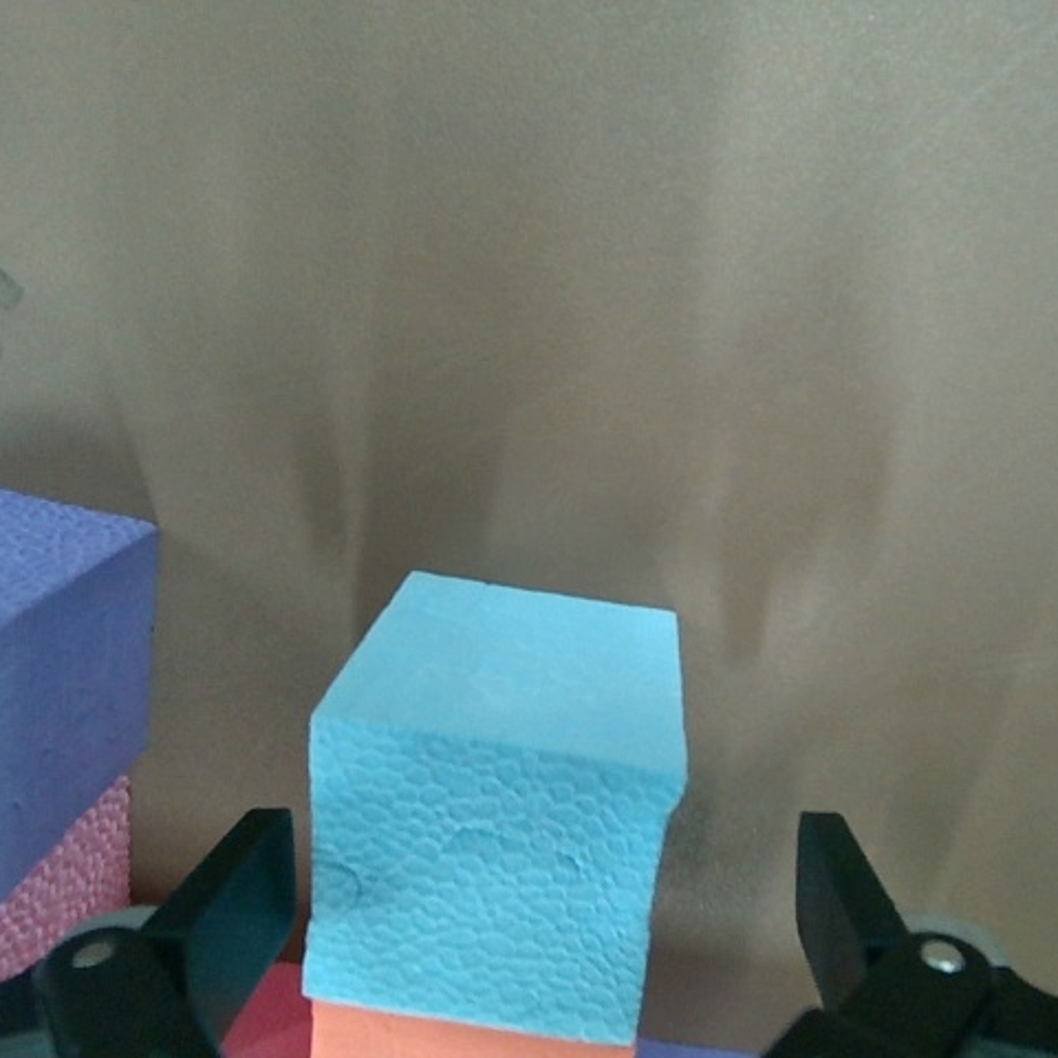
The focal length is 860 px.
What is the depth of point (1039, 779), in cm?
19.8
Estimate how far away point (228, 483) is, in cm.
18.2
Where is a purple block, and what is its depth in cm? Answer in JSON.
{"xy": [23, 596], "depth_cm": 14.9}
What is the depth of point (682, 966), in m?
0.220
